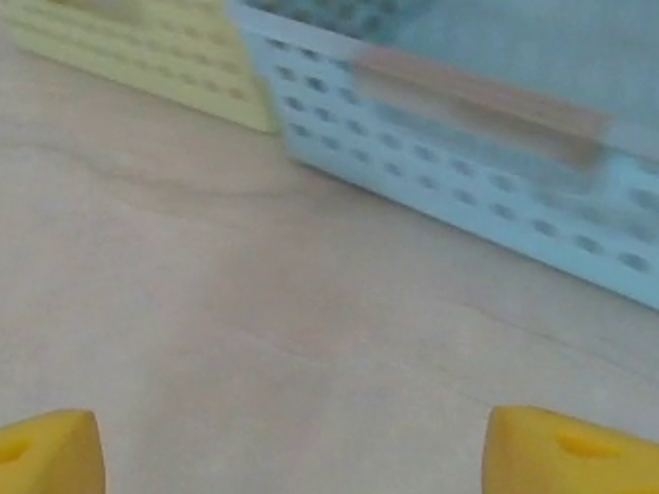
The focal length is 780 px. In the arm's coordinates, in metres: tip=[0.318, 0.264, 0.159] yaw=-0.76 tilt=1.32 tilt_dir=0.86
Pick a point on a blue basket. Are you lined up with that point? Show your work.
Blue basket: at (610, 30)
Where the gripper would land if lowered vertically: below the image
Error right in the image ~ 0.128 m
Error up in the image ~ 0.263 m
Image right, in the arm's axes = (cos(yaw), sin(yaw)) = (cos(-0.76), sin(-0.76)) = (0.725, -0.689)
Image up, in the arm's axes = (-sin(yaw), cos(yaw)) = (0.689, 0.725)
Move = error right * image right + error up * image up = 0.128 * (0.725, -0.689) + 0.263 * (0.689, 0.725) = (0.274, 0.102) m
Goal = tip + move = (0.318, 0.264) + (0.274, 0.102) = (0.592, 0.366) m
Length of the move = sqrt(0.274**2 + 0.102**2) = 0.292 m
Lined up (within 0.02 m)? 0.292 >= 0.02, so no
